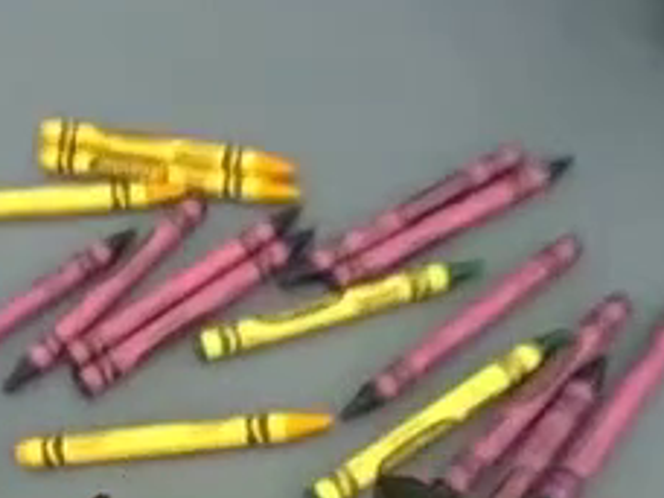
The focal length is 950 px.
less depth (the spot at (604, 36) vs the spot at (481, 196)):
The spot at (481, 196).
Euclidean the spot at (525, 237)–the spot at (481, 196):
1.9 cm.
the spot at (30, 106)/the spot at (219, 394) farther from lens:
The spot at (30, 106).
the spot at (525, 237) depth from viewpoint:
31.9 cm.
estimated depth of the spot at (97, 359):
28.5 cm.
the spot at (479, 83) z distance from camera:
35.6 cm.
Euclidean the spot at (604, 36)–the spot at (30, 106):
20.8 cm.
